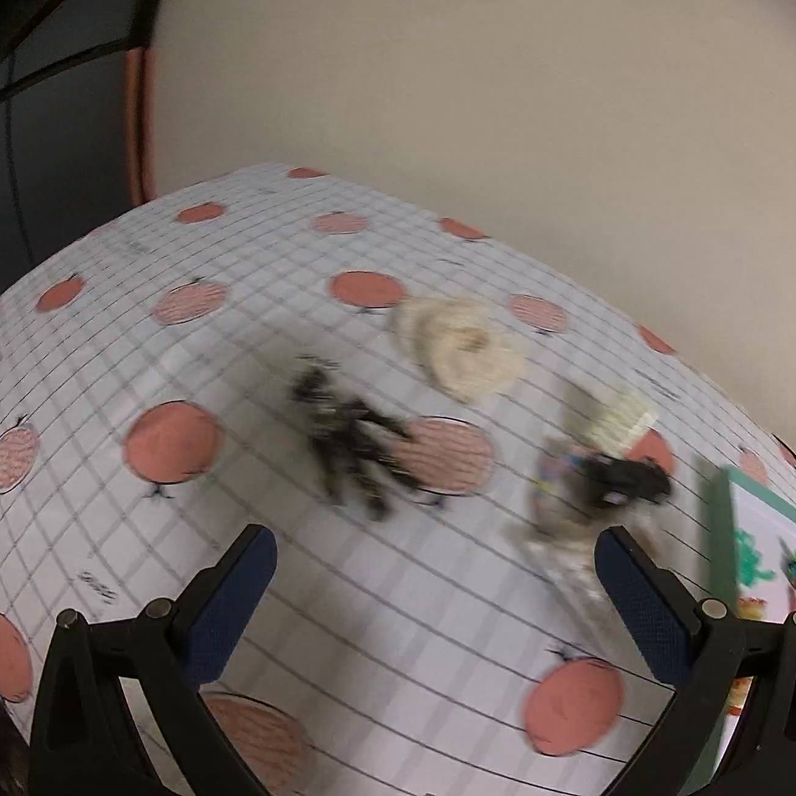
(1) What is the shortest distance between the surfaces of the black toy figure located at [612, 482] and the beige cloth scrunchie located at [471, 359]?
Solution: 77 millimeters
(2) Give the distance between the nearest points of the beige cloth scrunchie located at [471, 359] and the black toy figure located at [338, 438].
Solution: 57 millimeters
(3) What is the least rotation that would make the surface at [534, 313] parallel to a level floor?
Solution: 0°
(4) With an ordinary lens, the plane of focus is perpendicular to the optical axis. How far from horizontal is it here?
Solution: 41°
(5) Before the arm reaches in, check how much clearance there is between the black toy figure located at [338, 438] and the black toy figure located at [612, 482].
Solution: 107 millimeters
